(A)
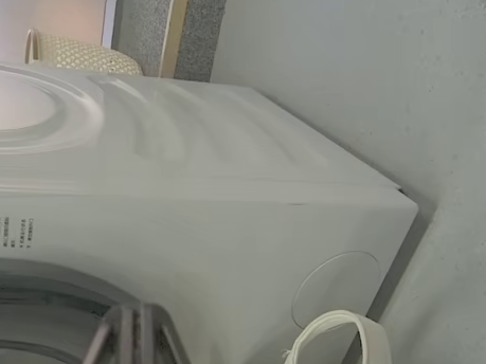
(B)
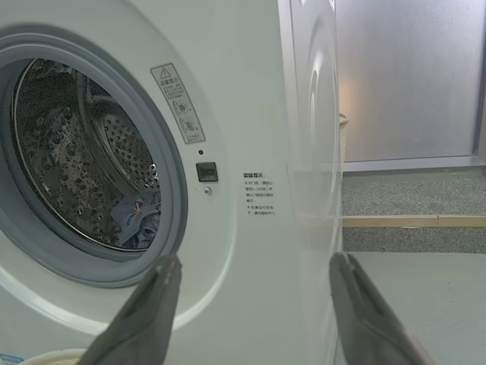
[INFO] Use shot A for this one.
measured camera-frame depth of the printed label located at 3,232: 418 mm
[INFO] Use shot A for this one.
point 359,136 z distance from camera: 738 mm
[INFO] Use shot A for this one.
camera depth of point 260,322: 590 mm
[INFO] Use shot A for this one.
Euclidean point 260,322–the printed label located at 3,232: 305 mm
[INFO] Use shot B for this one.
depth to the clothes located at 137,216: 650 mm
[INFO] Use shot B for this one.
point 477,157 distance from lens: 1214 mm
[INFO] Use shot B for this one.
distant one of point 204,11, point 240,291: point 240,291
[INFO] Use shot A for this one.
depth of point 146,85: 766 mm
